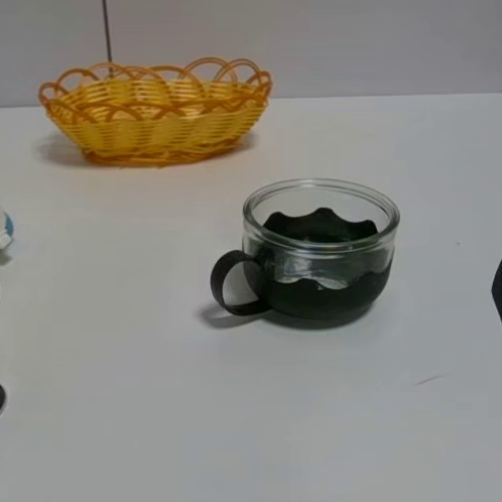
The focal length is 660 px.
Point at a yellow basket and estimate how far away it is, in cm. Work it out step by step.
Location: (147, 117)
Opposite edges: (50, 118), (265, 107)
Apparent size = √((265 - 50)² + (118 - 107)²) = 215 px
Physical size ≈ 16.3 cm
Distance = focal length · physical size / apparent size = 660 · 16.3 / 215 = 50.0 cm
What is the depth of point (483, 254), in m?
0.386
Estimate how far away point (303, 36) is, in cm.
60.0
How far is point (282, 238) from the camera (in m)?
0.310
